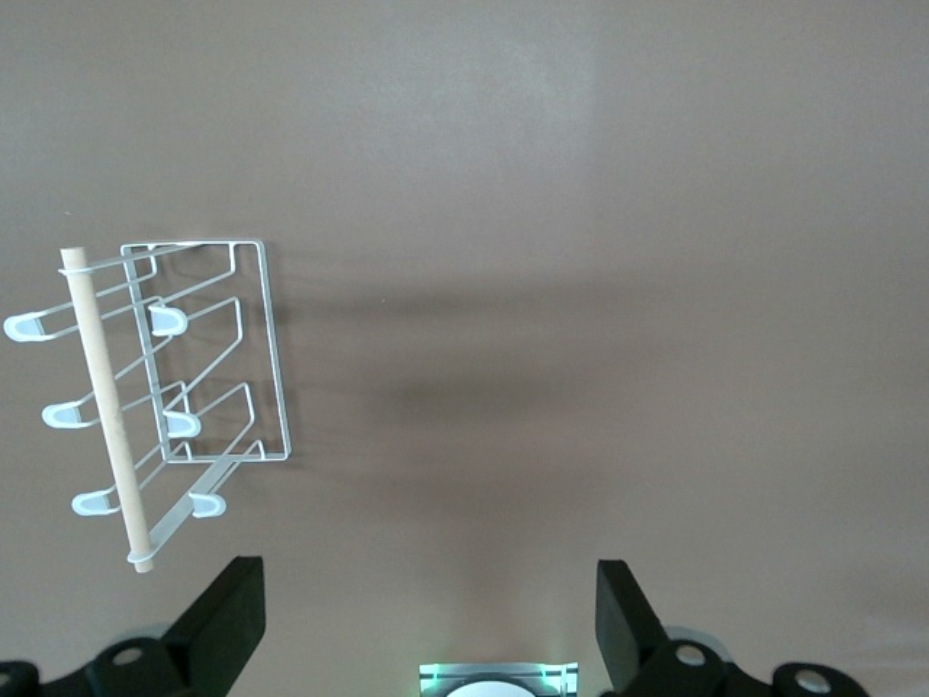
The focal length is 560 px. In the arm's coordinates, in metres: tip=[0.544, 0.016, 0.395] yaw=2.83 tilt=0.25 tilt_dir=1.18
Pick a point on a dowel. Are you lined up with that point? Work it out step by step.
Dowel: at (76, 257)
Going straight down, the gripper lands at: (465, 278)
Error right in the image ≈ -0.251 m
Error up in the image ≈ 0.058 m
Image right, in the arm's axes = (cos(yaw), sin(yaw)) = (cos(2.83), sin(2.83)) = (-0.952, 0.307)
Image up, in the arm's axes = (-sin(yaw), cos(yaw)) = (-0.307, -0.952)
Move = error right · image right + error up · image up = -0.251 · (-0.952, 0.307) + 0.058 · (-0.307, -0.952) = (0.221, -0.132) m
Goal = tip + move = (0.544, 0.016) + (0.221, -0.132) = (0.765, -0.116) m
Distance to move = √(0.221² + (-0.132)²) = 0.257 m
Lined up (within 0.02 m)? 0.257 ≥ 0.02, so no
